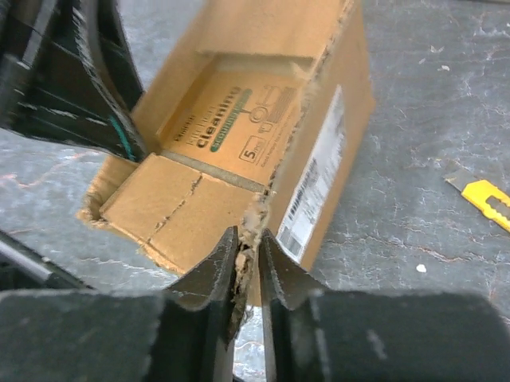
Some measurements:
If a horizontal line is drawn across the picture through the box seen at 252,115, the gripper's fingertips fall below it.
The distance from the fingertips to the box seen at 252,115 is 0.09 m.
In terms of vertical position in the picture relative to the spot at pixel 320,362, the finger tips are further up.
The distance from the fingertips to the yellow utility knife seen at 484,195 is 0.23 m.
